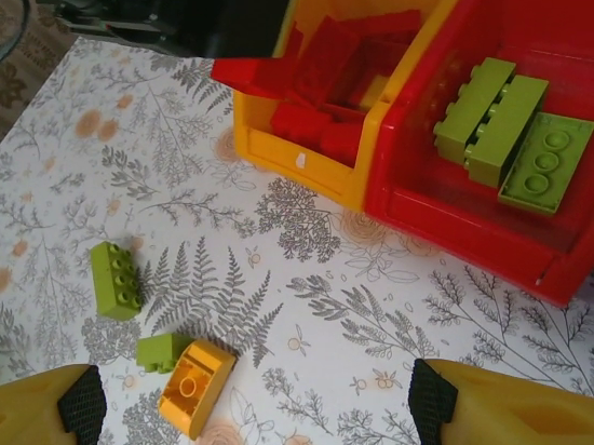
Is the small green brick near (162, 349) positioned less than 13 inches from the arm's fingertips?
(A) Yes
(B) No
(A) Yes

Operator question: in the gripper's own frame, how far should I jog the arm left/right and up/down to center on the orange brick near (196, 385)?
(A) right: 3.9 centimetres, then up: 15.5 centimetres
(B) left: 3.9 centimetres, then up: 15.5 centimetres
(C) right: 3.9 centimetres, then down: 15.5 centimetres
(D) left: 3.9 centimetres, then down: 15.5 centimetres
(D) left: 3.9 centimetres, then down: 15.5 centimetres

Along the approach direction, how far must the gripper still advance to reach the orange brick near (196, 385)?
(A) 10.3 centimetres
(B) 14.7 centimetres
(B) 14.7 centimetres

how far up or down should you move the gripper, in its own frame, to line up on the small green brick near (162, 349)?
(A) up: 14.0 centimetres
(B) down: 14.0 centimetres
(B) down: 14.0 centimetres

